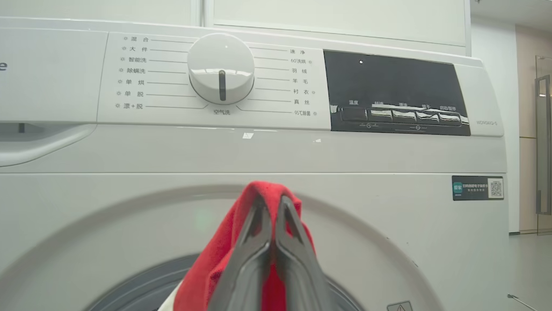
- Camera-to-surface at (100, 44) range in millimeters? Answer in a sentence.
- From the viewpoint of this photo, the surface at (100, 44) is 195 mm away.
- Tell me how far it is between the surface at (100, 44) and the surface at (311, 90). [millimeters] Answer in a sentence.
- The surface at (100, 44) and the surface at (311, 90) are 165 mm apart.
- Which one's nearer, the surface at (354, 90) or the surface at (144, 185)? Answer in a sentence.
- In the depth comparison of the surface at (354, 90) and the surface at (144, 185), the closer one is the surface at (144, 185).
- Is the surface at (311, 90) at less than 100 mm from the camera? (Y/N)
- N.
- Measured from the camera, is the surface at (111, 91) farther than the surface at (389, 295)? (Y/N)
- N.
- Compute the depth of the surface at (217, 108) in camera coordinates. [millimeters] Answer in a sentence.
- The distance between the lens and the surface at (217, 108) is 198 mm.
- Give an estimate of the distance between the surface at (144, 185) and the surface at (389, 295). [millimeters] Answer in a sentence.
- A straight line from the surface at (144, 185) to the surface at (389, 295) would be 224 mm long.
